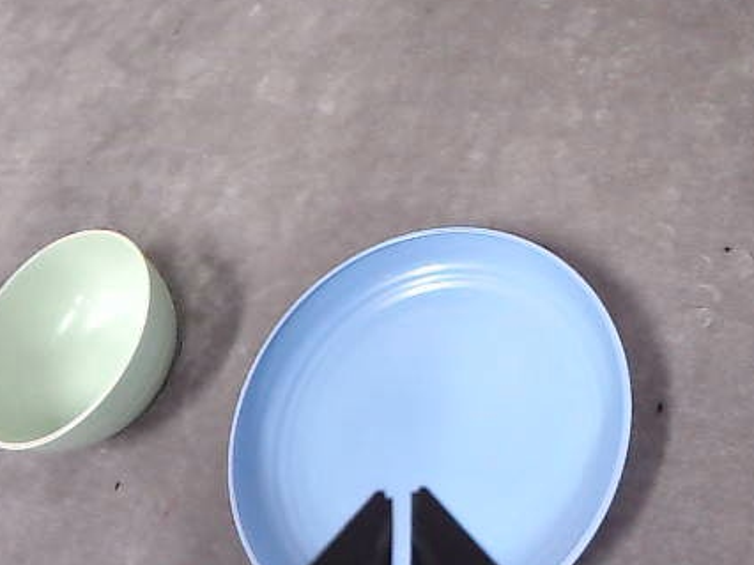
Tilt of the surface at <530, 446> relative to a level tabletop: 11 deg
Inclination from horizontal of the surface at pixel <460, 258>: 43 deg
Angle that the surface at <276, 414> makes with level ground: 42 deg
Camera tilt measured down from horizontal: 50 deg
